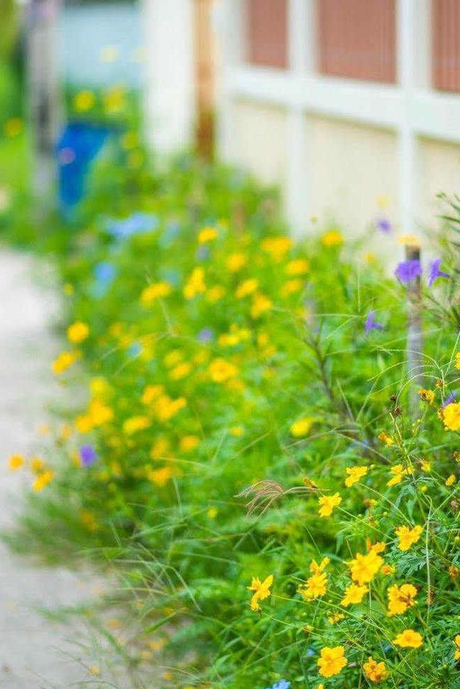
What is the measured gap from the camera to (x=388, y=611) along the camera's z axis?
9.18 feet

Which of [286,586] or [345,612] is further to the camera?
[286,586]

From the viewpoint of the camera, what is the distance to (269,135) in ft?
29.0

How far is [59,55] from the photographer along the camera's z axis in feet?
49.0

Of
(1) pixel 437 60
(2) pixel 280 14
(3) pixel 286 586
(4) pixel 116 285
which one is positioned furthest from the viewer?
(2) pixel 280 14

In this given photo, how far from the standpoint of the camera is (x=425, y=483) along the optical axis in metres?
2.89

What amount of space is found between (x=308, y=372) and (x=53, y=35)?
8.64 meters

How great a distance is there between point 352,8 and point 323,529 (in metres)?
3.78

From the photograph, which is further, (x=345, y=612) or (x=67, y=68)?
(x=67, y=68)

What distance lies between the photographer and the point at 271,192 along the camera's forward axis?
844 centimetres

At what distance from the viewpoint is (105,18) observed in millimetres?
13624

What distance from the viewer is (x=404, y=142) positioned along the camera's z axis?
19.3ft

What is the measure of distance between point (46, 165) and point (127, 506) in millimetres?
8491

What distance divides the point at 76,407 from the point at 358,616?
388 centimetres

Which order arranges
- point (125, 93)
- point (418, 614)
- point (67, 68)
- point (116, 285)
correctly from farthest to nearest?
point (67, 68)
point (125, 93)
point (116, 285)
point (418, 614)

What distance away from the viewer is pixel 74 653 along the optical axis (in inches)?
166

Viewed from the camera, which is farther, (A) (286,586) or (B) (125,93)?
(B) (125,93)

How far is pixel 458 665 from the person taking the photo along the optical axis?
2759 millimetres

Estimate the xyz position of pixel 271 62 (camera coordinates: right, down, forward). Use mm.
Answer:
(227, -1564, 8889)

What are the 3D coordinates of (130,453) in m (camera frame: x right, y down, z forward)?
(-0.30, 0.33, 4.98)

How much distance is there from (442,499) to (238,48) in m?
6.95

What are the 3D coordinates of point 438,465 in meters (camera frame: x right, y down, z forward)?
(0.41, 0.24, 3.20)

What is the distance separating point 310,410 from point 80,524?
1.40 metres
